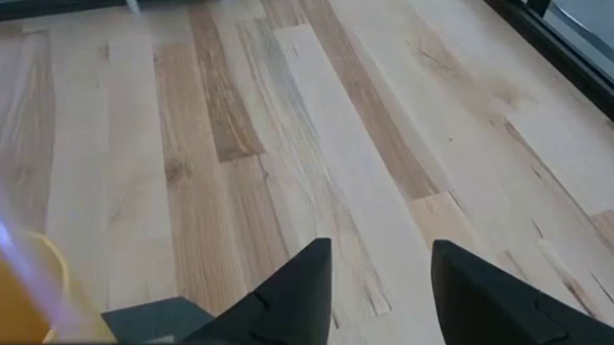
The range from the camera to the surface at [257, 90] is 414 mm.
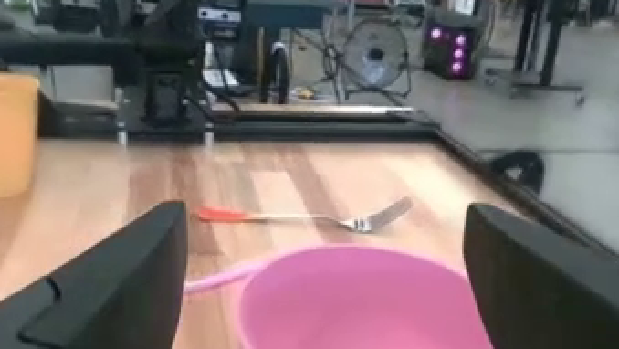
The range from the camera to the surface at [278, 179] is 645 mm.
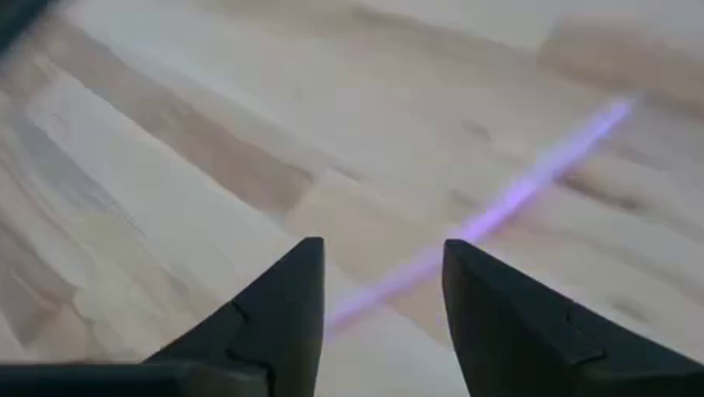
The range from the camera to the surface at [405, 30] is 264 mm.
